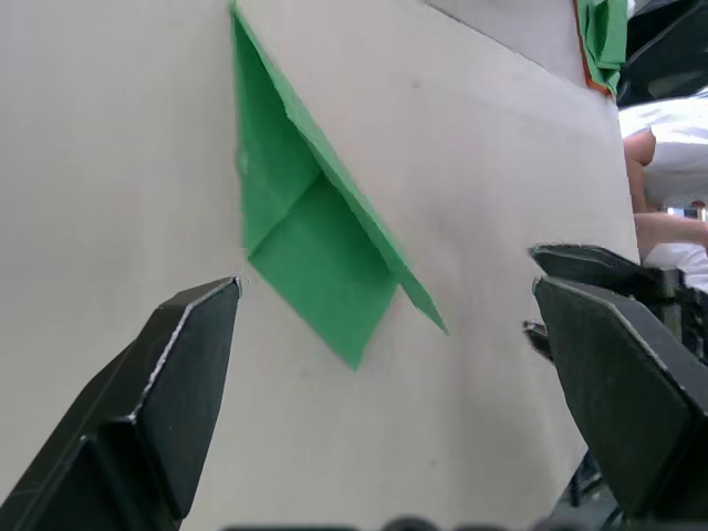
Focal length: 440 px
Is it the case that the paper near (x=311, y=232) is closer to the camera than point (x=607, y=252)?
yes
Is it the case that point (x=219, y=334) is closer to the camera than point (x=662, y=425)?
no
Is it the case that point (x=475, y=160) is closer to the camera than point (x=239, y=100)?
no
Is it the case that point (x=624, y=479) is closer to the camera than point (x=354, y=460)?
yes
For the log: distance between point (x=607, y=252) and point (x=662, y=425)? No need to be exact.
196 mm
